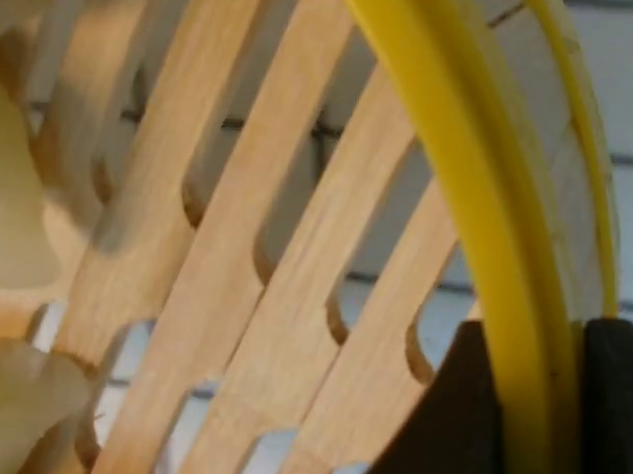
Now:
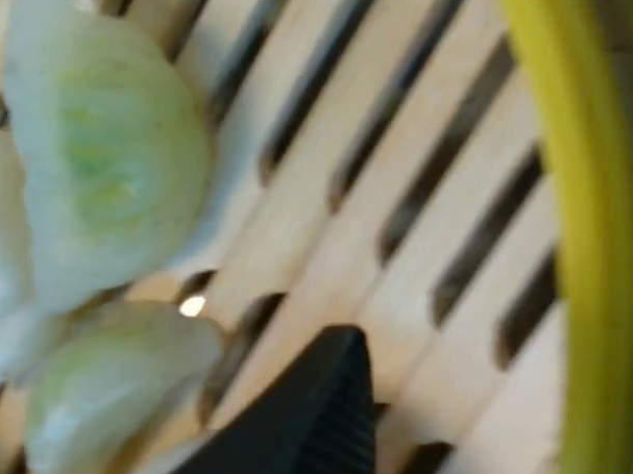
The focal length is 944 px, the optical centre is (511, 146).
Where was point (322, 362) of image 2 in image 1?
on the gripper
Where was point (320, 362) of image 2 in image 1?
on the gripper
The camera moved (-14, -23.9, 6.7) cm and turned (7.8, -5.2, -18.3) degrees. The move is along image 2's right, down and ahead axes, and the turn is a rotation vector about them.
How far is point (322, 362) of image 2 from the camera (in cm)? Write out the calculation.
Match in image 1: it moves with the camera, so can't triangulate
Estimated depth: about 10.2 cm
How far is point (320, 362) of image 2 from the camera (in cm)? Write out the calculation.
Match in image 1: it moves with the camera, so can't triangulate
Estimated depth: about 10.2 cm
